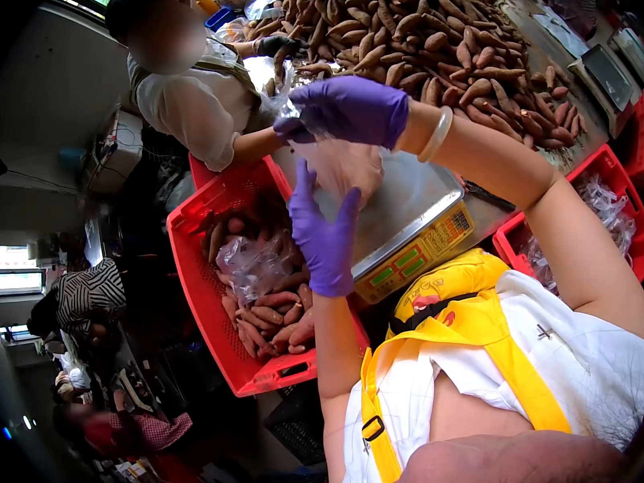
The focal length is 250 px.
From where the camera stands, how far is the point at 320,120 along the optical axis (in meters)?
0.260

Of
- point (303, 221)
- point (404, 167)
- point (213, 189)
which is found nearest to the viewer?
point (303, 221)

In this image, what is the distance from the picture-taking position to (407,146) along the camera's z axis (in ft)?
0.731

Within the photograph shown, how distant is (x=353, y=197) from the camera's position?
290 mm

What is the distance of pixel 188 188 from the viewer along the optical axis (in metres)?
1.689

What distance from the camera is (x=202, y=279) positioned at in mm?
764

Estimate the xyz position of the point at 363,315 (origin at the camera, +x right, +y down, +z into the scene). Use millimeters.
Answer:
(121, 216, 693)

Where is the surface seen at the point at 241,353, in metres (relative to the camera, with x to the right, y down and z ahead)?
(-0.272, 0.373, 0.737)

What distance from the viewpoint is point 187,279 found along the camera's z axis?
2.303ft

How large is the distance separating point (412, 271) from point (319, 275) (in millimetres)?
327

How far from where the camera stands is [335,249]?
0.299 metres

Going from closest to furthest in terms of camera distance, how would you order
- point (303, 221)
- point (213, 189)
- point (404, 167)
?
point (303, 221), point (404, 167), point (213, 189)

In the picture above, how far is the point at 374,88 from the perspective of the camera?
197mm

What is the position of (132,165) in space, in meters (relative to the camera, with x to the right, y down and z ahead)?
(-1.331, -0.523, 1.295)

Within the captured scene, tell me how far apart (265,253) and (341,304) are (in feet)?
1.371

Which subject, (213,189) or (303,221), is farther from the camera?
(213,189)

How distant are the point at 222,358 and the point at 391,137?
72.1cm

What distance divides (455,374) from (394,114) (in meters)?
0.244

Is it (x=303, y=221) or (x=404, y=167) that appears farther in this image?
(x=404, y=167)

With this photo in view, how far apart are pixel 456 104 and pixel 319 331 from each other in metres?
0.648

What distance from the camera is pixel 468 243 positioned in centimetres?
58.0

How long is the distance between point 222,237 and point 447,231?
68.3 cm
